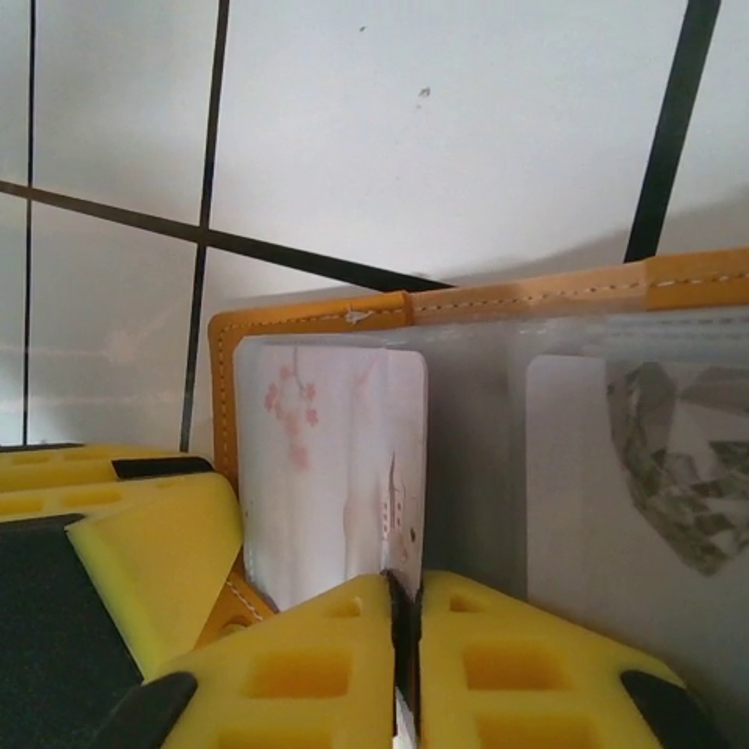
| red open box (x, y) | not in frame |
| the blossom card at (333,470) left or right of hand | left |
